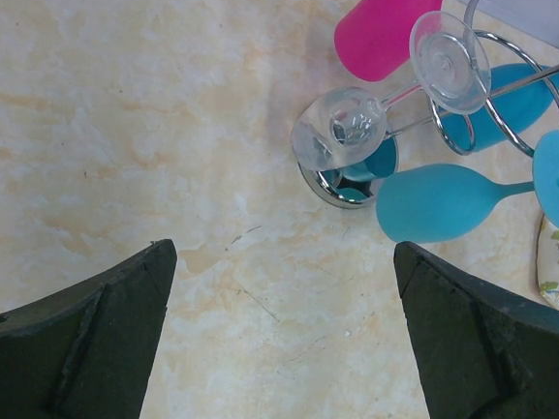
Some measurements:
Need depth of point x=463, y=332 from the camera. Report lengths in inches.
approx. 3.6 in

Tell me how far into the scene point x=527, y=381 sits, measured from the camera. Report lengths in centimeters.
approx. 6.8 cm

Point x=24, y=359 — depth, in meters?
approx. 0.066 m

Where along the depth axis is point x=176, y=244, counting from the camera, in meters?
approx. 0.380 m

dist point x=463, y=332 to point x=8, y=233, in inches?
approx. 14.1 in

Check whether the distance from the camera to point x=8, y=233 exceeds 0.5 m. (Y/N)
N

